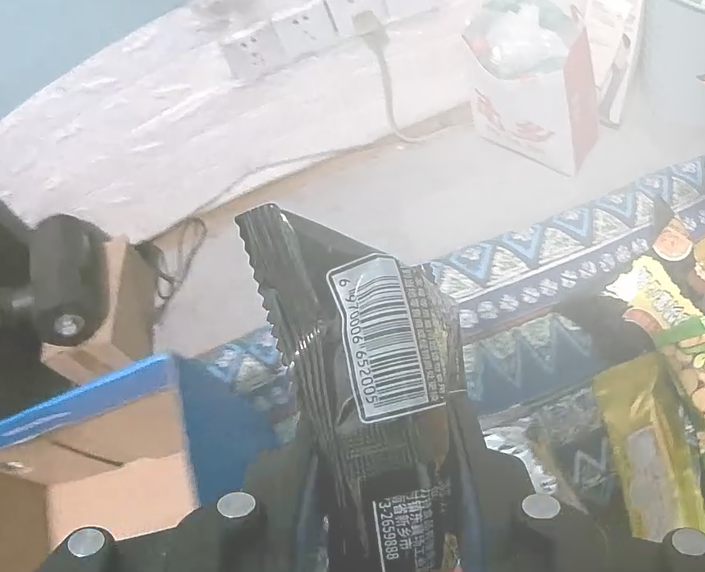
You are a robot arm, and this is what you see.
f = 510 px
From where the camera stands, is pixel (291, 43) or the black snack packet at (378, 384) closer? black snack packet at (378, 384)
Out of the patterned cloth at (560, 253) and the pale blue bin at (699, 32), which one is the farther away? pale blue bin
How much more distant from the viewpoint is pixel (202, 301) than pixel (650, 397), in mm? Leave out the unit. 651
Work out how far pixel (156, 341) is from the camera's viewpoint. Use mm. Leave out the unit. 860
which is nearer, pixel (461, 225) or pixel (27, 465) pixel (27, 465)
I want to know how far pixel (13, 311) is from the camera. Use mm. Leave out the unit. 695
